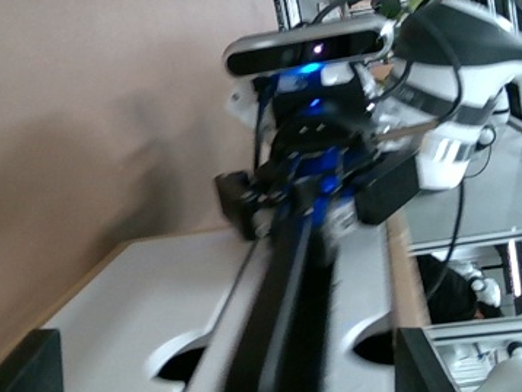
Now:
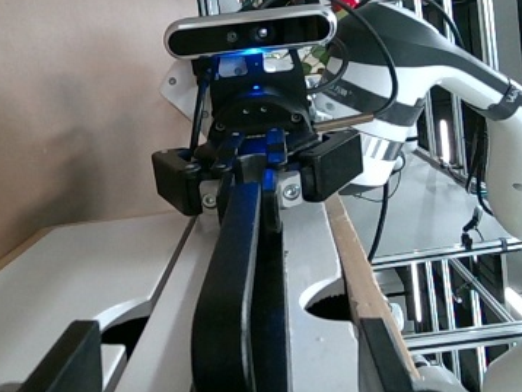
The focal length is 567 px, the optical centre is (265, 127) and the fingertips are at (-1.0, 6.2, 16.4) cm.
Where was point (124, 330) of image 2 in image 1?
[183, 361]
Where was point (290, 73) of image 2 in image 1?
[348, 85]
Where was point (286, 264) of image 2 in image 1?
[337, 298]
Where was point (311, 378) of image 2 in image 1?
out of view
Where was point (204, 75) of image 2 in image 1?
[264, 92]
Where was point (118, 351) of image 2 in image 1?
[175, 388]
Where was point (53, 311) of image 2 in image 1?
[124, 337]
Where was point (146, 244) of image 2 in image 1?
[211, 266]
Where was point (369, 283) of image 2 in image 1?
[418, 313]
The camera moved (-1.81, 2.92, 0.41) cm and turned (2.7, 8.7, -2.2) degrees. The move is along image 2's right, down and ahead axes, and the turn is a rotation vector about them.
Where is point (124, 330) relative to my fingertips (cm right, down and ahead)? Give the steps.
Match in image 1: (183, 361)
Lens distortion: small
With the camera's turn undone = (183, 361) rotated by (-2.7, -8.7, 2.2) degrees = (79, 397)
Disparity in y = 397 - 330 = 67 px
Pixels from centre = 397 - 127 = 270 px
Depth = (focal length * move down - pixels from centre * move ahead) / disparity = (567 * 2.92 - 270 * 0.41) / 67 = (1655.64 - 110.7) / 67 = 1544.94 / 67 = 23.1 cm
Right of the camera = (x - centre x) * depth / focal length = (124 - 265) * 23.1 / 567 = -5.7 cm
Down from the camera = (y - centre y) * depth / focal length = (330 - 127) * 23.1 / 567 = 8.3 cm
From the fingertips = (right, down, depth) - fingertips = (-5.7, 8.3, 23.1) - (-1.0, 6.2, 16.4) = (-4.7, 2.1, 6.7) cm
Between the fingers? no
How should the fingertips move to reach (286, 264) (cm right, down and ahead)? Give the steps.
Match in image 1: (337, 298)
Lens distortion: small
With the camera's turn undone = (337, 298) rotated by (-2.7, -8.7, 2.2) degrees = (244, 327)
Disparity in y = 327 - 264 = 63 px
Pixels from centre = 327 - 127 = 200 px
Depth = (focal length * move down - pixels from centre * move ahead) / disparity = (567 * 2.92 - 200 * 0.41) / 63 = (1655.64 - 82) / 63 = 1573.64 / 63 = 25.0 cm
Right of the camera = (x - centre x) * depth / focal length = (286 - 265) * 25.0 / 567 = 0.9 cm
Down from the camera = (y - centre y) * depth / focal length = (264 - 127) * 25.0 / 567 = 6.0 cm
From the fingertips = (right, down, depth) - fingertips = (0.9, 6.0, 25.0) - (-1.0, 6.2, 16.4) = (1.9, -0.2, 8.6) cm
Between the fingers? no
